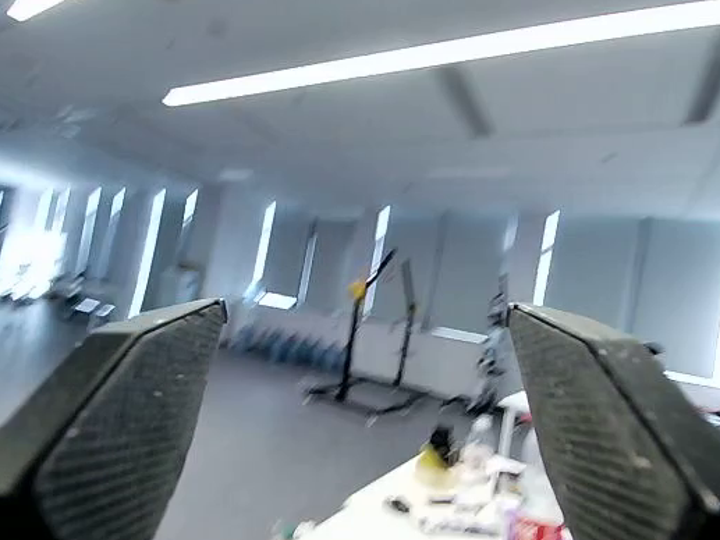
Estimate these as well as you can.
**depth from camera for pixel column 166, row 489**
~2.9 inches

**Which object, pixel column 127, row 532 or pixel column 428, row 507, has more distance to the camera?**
pixel column 428, row 507

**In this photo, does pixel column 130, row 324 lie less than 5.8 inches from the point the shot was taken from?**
yep

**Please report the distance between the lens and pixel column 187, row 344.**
~3.2 inches

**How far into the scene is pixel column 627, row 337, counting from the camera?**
~2.6 inches

